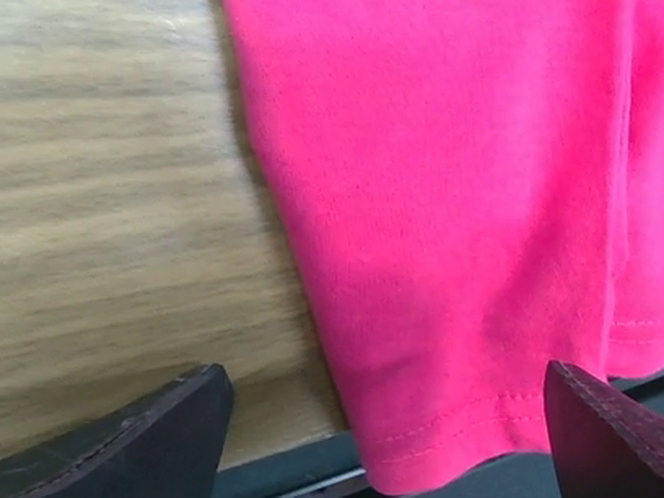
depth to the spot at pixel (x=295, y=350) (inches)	6
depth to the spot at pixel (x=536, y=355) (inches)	7
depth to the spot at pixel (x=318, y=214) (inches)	6
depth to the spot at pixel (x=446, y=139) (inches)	6
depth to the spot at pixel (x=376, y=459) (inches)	6
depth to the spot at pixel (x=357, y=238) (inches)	6
